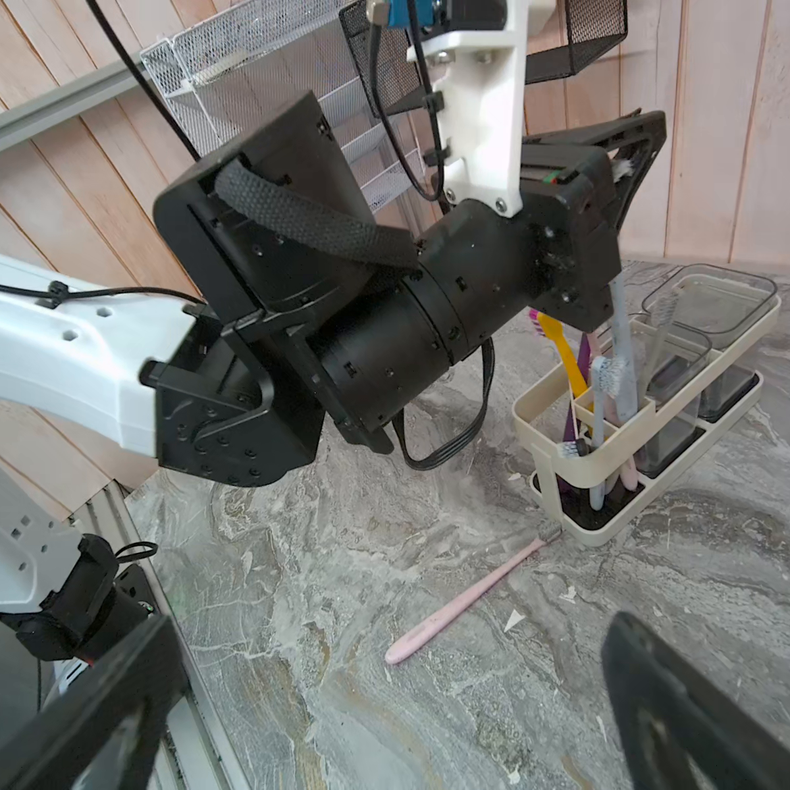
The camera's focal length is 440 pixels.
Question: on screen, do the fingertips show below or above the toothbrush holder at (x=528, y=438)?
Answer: Below

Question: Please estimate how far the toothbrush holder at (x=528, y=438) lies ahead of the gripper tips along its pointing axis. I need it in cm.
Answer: 24.2 cm

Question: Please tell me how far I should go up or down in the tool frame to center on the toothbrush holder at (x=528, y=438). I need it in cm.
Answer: Down by 10.4 cm

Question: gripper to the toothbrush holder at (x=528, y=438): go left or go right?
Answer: Right

